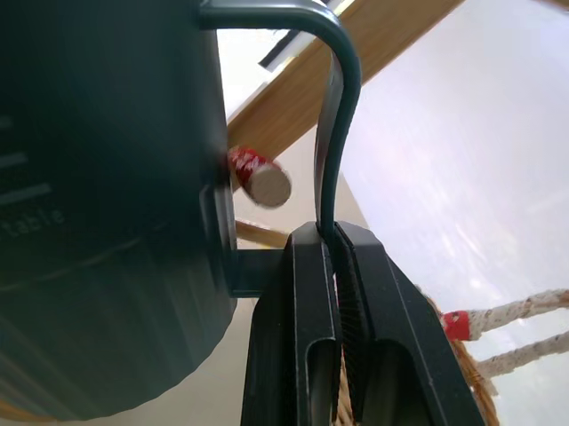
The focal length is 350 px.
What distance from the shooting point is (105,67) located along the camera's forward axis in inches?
2.11

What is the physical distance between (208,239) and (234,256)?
2.3 centimetres

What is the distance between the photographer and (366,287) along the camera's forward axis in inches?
2.56

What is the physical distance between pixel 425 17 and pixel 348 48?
0.217 feet

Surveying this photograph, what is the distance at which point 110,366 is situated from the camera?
0.274ft

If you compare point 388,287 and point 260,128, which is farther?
point 260,128

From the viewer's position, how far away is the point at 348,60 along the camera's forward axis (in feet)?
0.21

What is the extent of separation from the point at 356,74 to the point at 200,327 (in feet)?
0.24

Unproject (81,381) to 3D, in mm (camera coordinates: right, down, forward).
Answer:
(-48, 41, 84)

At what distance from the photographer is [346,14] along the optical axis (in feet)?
0.36

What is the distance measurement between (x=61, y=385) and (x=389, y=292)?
0.08 meters

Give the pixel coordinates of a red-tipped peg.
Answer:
(260, 180)

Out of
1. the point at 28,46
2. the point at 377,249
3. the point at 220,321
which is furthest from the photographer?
the point at 220,321

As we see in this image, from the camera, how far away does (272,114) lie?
12.4cm

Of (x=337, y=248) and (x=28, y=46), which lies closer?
(x=28, y=46)

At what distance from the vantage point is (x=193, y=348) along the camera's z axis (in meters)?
0.10

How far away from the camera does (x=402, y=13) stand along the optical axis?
11.0 centimetres

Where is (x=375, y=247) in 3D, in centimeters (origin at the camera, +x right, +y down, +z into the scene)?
(2.0, 0.7, 7.4)
